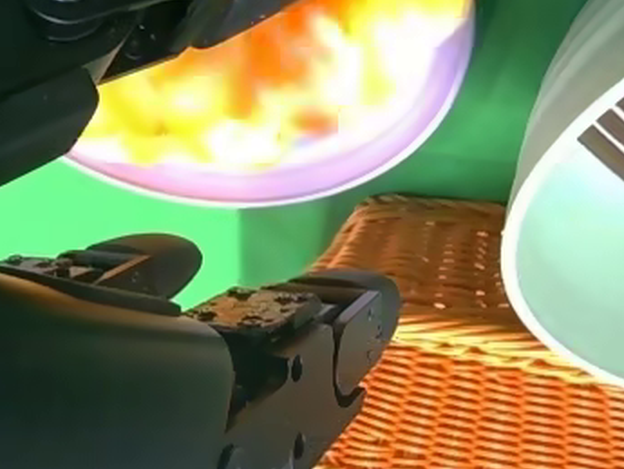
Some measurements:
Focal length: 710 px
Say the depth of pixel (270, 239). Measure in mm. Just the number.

366

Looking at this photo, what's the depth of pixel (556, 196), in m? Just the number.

0.232

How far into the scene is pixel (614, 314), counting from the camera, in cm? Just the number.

24.7

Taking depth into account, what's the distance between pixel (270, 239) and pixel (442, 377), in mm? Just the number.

127

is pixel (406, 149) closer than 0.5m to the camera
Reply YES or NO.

YES

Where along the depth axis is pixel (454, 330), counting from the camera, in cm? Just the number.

24.1

